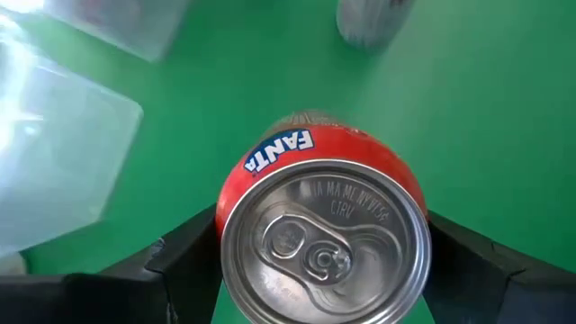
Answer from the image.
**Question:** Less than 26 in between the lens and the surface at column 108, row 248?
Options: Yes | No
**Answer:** Yes

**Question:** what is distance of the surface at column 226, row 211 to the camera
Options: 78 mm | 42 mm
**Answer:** 78 mm

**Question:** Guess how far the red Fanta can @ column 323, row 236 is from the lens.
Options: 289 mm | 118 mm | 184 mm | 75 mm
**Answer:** 75 mm

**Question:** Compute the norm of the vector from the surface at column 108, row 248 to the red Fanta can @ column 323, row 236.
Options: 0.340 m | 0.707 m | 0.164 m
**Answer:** 0.340 m

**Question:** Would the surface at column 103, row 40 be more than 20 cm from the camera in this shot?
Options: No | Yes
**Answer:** Yes

